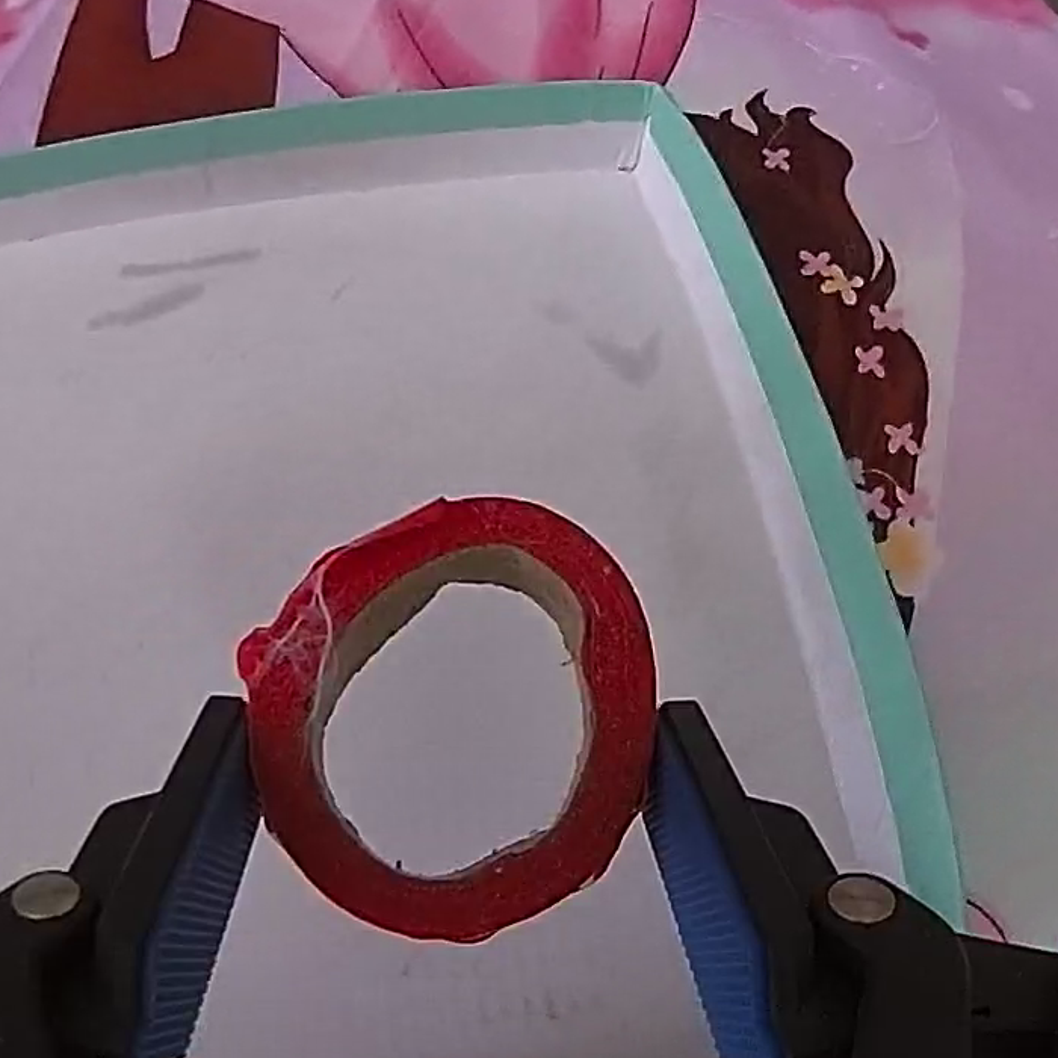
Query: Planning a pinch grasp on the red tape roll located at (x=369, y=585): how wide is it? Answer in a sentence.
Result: Width-wise, the red tape roll located at (x=369, y=585) comes in at 2.1 in.
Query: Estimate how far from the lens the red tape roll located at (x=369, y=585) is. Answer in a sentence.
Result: In this image, the depth of the red tape roll located at (x=369, y=585) is roughly 4.6 in.
